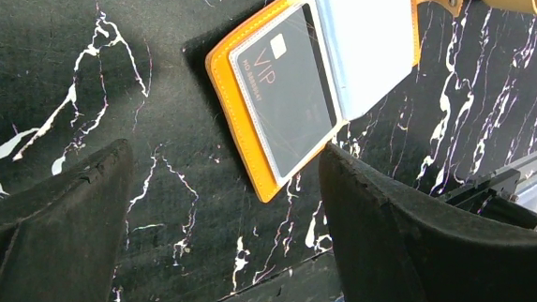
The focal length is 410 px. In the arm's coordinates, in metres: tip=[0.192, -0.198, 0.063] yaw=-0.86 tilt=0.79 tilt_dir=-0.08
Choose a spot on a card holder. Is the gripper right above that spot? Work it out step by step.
Card holder: pixel (313, 59)
Going straight down, the gripper lands at: (162, 107)
Offset right in the picture: about 0.087 m
Offset up in the picture: about 0.012 m
Picture right, in the arm's axes = (cos(yaw), sin(yaw)) = (cos(-0.86), sin(-0.86)) = (0.652, -0.758)
Picture up, in the arm's axes = (-sin(yaw), cos(yaw)) = (0.758, 0.652)
Move = offset right * picture right + offset up * picture up = 0.087 * (0.652, -0.758) + 0.012 * (0.758, 0.652) = (0.066, -0.058) m
Goal = tip + move = (0.192, -0.198) + (0.066, -0.058) = (0.258, -0.256) m
Length of the move = sqrt(0.066^2 + (-0.058)^2) = 0.088 m
Lined up (within 0.02 m)? 0.088 >= 0.02, so no
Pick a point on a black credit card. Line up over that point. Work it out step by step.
Black credit card: pixel (277, 59)
Going straight down, the gripper lands at: (162, 107)
Offset right in the picture: about 0.060 m
Offset up in the picture: about 0.017 m
Picture right, in the arm's axes = (cos(yaw), sin(yaw)) = (cos(-0.86), sin(-0.86)) = (0.652, -0.758)
Picture up, in the arm's axes = (-sin(yaw), cos(yaw)) = (0.758, 0.652)
Move = offset right * picture right + offset up * picture up = 0.060 * (0.652, -0.758) + 0.017 * (0.758, 0.652) = (0.052, -0.034) m
Goal = tip + move = (0.192, -0.198) + (0.052, -0.034) = (0.244, -0.232) m
Length of the move = sqrt(0.052^2 + (-0.034)^2) = 0.062 m
Lined up already (within 0.02 m)? 0.062 >= 0.02, so no
